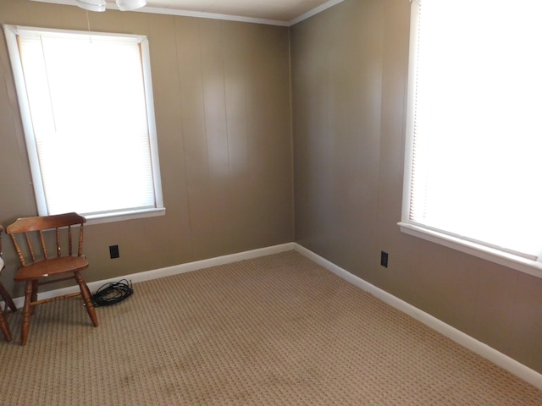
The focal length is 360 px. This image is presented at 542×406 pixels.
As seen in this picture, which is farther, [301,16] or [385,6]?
[301,16]

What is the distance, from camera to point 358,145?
8.87 ft

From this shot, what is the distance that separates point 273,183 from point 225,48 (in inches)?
51.3

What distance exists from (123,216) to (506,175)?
8.81 feet

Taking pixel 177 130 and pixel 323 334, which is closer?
pixel 323 334

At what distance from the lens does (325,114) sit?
3016mm

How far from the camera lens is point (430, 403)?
172 centimetres

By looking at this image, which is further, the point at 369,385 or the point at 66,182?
the point at 66,182

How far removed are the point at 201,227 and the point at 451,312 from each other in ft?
6.98

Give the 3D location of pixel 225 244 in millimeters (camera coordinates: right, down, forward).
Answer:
(-439, 398, 3471)

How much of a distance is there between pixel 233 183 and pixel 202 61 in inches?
43.1

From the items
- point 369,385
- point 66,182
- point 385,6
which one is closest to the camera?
point 369,385

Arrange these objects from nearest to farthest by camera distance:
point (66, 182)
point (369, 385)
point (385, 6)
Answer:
1. point (369, 385)
2. point (385, 6)
3. point (66, 182)

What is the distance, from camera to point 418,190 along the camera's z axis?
2307 millimetres

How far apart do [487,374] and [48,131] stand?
324cm

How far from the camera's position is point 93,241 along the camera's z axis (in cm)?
292

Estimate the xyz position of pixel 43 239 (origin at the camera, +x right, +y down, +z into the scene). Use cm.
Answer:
(-171, 28, 269)

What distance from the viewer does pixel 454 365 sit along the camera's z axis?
6.46ft

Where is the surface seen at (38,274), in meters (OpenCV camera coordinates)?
(-1.49, 0.46, 2.30)

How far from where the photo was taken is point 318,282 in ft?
10.0

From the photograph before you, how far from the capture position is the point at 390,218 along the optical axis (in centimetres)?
253

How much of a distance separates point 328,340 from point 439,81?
169 centimetres

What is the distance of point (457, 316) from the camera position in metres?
2.16
